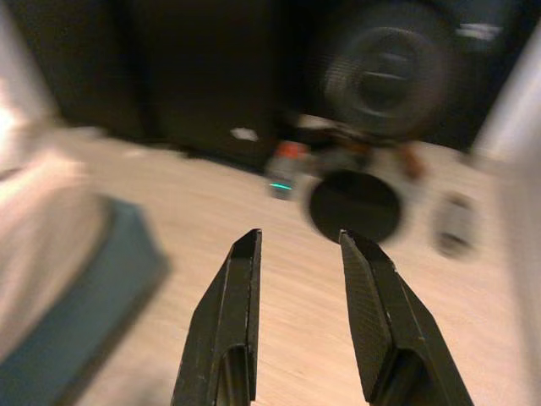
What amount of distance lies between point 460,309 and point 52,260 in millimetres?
893

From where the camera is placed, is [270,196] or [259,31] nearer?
[259,31]

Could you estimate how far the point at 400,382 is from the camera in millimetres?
71

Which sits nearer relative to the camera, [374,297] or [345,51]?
[374,297]

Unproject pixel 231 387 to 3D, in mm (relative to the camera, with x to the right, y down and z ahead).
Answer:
(-8, 36, 66)

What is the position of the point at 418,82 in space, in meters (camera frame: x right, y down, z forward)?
(0.328, -0.261, 0.764)

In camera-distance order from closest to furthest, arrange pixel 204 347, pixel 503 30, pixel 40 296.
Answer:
1. pixel 204 347
2. pixel 40 296
3. pixel 503 30

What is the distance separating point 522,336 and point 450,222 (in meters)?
0.32

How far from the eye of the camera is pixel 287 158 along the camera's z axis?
109.7 cm

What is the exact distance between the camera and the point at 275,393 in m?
0.73

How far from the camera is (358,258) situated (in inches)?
3.52

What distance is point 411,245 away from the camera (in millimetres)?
997

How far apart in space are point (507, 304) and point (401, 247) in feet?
0.93

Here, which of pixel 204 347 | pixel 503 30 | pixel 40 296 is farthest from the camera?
pixel 503 30

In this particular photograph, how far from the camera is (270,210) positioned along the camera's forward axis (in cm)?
109.7

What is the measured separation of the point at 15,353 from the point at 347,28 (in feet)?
2.88

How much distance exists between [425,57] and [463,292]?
1.931ft

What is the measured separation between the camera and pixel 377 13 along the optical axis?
747 millimetres

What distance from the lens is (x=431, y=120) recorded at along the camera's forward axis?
2.562 ft

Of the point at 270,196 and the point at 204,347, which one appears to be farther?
the point at 270,196

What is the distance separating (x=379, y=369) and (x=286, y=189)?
1.03 metres

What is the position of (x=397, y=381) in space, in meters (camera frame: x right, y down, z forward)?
(0.026, 0.038, 0.071)

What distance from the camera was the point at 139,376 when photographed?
772 mm
